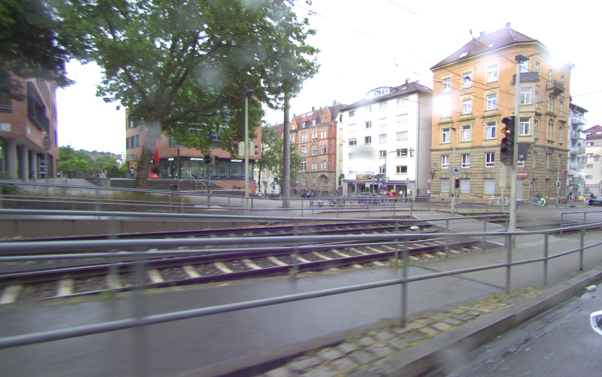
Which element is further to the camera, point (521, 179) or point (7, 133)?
point (521, 179)

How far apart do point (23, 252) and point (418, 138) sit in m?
52.7

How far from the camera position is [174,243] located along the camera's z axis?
7997 millimetres

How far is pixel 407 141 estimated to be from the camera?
51962mm

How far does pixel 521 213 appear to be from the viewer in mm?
21628

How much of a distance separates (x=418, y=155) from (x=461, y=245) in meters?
45.3

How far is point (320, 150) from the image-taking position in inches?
2759

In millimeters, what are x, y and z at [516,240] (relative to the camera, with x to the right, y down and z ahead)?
(6612, 1542, 9526)

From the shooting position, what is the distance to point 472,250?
7853 mm

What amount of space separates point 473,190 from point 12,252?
47.5 m

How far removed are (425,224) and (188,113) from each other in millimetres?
16650

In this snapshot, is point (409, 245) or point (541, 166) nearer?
point (409, 245)

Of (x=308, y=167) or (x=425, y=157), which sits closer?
(x=425, y=157)

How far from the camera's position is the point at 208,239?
8.43 meters

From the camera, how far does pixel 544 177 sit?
43500 millimetres

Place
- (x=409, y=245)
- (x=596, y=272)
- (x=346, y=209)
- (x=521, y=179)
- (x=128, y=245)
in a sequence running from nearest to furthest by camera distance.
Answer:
(x=596, y=272)
(x=128, y=245)
(x=409, y=245)
(x=346, y=209)
(x=521, y=179)

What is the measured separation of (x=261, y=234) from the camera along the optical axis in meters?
9.39

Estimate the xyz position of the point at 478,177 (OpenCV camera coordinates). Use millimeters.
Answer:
(24290, -1485, 42675)

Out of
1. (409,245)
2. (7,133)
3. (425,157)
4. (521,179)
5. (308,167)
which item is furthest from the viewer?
(308,167)

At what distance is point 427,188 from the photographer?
49.4 metres

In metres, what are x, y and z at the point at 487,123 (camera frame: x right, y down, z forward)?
(25.08, -8.40, 41.87)

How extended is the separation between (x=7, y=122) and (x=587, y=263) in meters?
29.5

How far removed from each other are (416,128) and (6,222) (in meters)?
51.8
